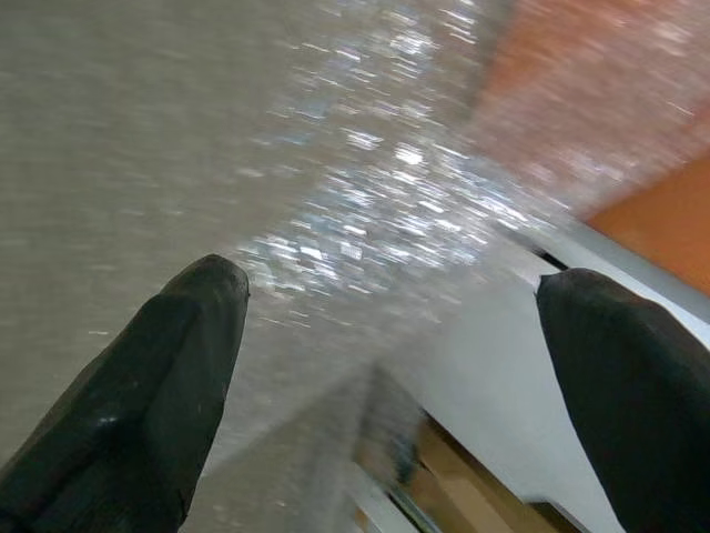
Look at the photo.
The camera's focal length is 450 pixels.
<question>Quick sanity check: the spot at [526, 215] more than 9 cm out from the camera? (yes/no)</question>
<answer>Yes</answer>
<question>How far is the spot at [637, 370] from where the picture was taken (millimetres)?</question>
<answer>The depth is 67 mm.</answer>
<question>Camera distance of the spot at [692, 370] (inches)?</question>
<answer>Close to 2.4 in.</answer>
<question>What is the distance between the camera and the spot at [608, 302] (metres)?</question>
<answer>Somewhere near 0.078 m.</answer>
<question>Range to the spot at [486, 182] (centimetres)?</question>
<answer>About 16.1 cm.</answer>
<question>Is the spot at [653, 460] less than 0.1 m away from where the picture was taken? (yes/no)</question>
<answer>Yes</answer>
